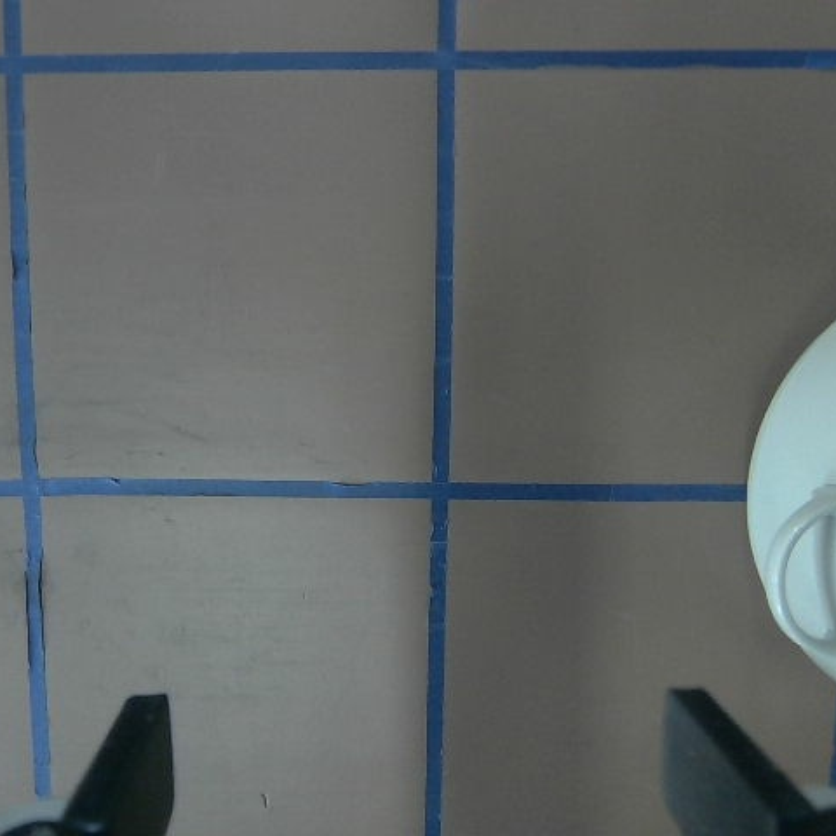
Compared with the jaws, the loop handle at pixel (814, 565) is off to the right.
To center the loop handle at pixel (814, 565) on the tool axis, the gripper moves 0.192 m to the right and 0.026 m down.
